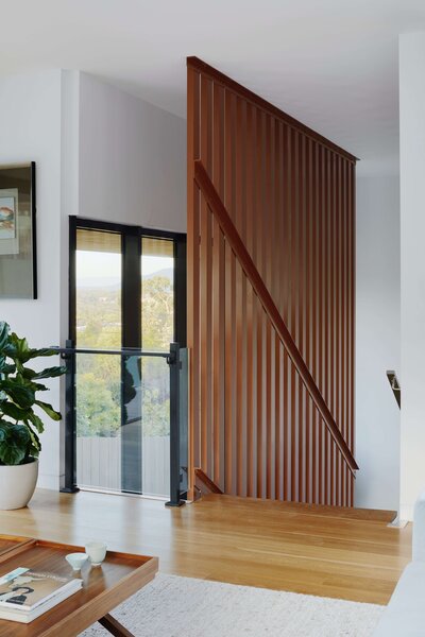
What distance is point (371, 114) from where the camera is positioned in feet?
21.8

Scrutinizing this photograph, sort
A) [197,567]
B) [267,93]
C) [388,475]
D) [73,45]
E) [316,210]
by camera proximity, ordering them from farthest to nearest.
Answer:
[388,475], [316,210], [267,93], [73,45], [197,567]

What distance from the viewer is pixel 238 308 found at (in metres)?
5.73

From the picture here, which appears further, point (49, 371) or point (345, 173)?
point (345, 173)

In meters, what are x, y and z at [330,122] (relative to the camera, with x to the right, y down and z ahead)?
(1.03, -1.71, 6.91)

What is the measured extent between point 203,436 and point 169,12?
2601mm

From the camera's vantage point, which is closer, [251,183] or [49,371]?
[49,371]

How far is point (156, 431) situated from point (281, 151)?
2.86 meters

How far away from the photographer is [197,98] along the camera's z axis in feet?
17.1

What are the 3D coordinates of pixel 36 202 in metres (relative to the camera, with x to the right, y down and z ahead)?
(-1.20, -0.80, 5.42)

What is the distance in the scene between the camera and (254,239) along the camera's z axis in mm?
6102

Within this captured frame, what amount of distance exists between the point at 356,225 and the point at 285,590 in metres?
7.13

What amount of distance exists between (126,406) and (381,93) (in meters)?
3.05

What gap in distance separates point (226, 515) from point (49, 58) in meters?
3.08

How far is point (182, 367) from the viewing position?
4.97 meters

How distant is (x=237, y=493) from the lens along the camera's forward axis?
5.66 meters

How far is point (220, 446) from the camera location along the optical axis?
17.8 feet

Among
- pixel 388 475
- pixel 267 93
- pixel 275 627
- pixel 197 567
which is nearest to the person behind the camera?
pixel 275 627

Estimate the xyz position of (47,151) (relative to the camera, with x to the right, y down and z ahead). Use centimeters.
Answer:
(-112, -114, 537)

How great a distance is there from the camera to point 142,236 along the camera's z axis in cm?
640

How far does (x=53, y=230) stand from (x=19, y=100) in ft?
3.16

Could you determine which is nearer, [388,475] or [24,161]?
[24,161]

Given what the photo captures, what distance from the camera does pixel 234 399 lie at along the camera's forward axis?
5691 mm
